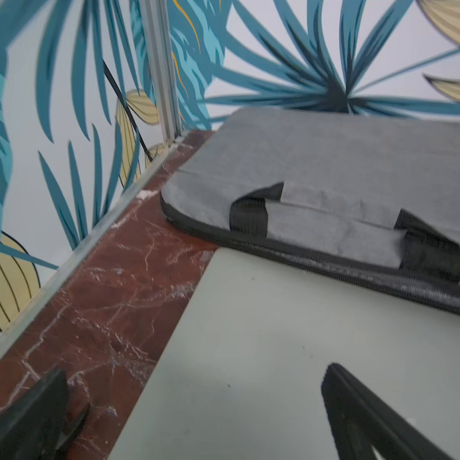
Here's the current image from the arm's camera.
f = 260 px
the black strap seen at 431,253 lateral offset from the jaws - Right 18.6 centimeters.
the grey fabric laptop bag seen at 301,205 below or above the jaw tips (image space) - Above.
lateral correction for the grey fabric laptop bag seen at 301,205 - Right 11.1 centimeters.
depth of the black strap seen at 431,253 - 20.2 centimeters.
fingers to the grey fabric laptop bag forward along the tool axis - 18.6 centimeters.
